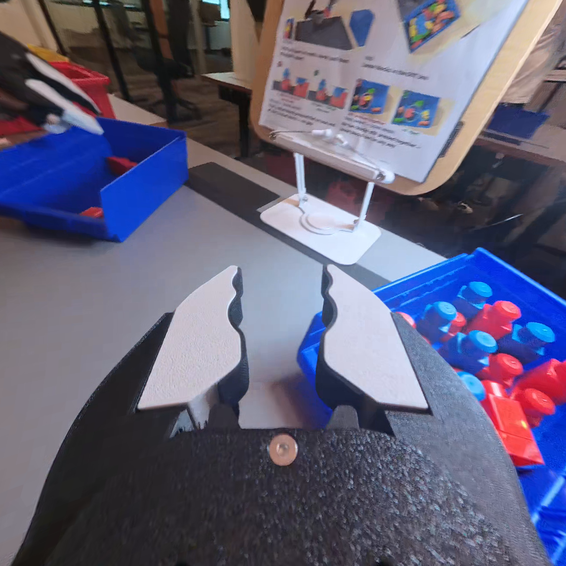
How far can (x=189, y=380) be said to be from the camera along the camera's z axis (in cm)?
6.8

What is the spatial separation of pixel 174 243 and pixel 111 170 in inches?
12.91

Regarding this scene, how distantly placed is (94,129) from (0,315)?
0.304 metres

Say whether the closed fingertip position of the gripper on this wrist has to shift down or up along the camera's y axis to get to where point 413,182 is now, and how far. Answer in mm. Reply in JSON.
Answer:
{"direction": "up", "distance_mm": 129}

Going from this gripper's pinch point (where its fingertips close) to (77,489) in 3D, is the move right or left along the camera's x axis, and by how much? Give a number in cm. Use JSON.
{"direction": "left", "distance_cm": 4.1}

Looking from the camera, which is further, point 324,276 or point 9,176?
point 9,176

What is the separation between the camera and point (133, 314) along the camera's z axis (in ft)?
1.062

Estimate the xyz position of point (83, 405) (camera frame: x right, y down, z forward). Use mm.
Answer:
(-208, 128, 248)

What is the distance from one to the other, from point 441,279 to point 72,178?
2.316 ft

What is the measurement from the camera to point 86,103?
0.390 m

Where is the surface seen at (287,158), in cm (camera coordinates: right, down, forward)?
(3.6, -106.2, 202.0)

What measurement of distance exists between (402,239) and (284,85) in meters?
0.360

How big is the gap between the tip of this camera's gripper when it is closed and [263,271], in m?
0.262

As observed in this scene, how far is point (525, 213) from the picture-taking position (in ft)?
5.239

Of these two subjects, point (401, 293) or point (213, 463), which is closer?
point (213, 463)

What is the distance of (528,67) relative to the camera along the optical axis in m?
1.392

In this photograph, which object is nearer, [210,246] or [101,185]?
[210,246]

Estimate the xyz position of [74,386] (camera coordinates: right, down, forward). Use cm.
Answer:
(-22.8, 11.2, 25.9)

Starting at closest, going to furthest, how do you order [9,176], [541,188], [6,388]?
1. [6,388]
2. [9,176]
3. [541,188]

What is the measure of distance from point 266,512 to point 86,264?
459 millimetres

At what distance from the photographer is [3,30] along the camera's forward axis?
333.2 centimetres

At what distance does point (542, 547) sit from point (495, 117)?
1.789m

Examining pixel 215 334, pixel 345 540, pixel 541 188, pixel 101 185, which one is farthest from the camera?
pixel 541 188

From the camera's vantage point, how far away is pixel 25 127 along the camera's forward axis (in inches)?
23.96

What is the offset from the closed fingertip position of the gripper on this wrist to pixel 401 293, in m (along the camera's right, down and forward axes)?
(0.146, 0.021, 0.147)

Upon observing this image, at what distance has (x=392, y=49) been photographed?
28.9cm

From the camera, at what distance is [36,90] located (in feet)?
1.036
